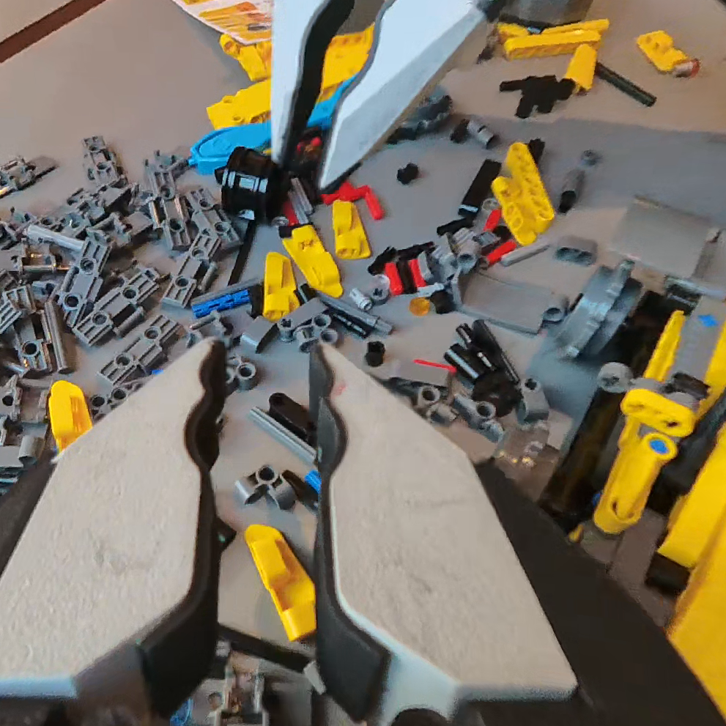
- Looking at this photo, is the small grey connector at pixel (264, 484) farther from the camera than the black wheel hub at pixel (248, 187)?
= nope
- Is the spot at (510, 374) further away from the camera than the spot at (674, 63)?
= nope
- The spot at (371, 123) and the spot at (542, 181): which one is nearer to the camera?
= spot at (371, 123)
- For this image, determine the depth of the spot at (40, 502). Report lengths in cm. Roughly is fine.
= 8
- What distance is the spot at (170, 551) from the camera at, in cm? Roughly is fine.
= 7
- From the camera, how far is the spot at (74, 694), in cm? Roughly is fine.
= 6
